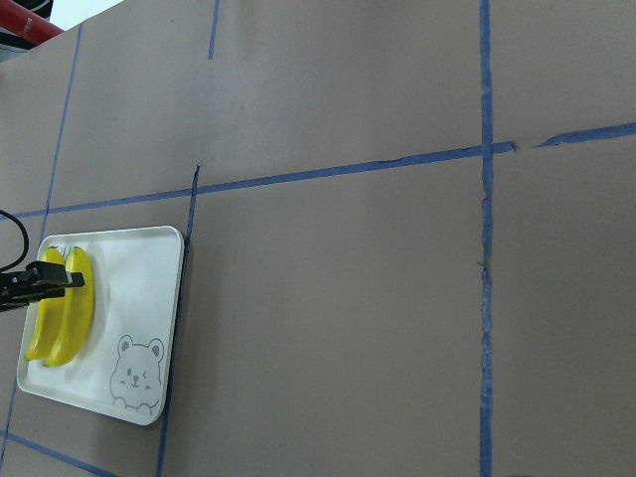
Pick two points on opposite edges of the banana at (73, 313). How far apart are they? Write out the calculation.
Physical size ≈ 17.0 cm
Endpoints: (62, 364), (87, 256)
Apparent size = √((87 − 62)² + (364 − 256)²) = 111 px
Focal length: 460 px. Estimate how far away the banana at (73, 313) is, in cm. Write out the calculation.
Distance = focal length × physical size / apparent size = 460 × 17.0 / 111 = 70.5 cm
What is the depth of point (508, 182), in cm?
41.7
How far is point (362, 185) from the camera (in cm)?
50.1
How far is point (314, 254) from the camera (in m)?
0.517
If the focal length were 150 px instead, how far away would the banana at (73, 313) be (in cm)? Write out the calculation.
Distance = focal length × physical size / apparent size = 150 × 17.0 / 111 = 23.0 cm
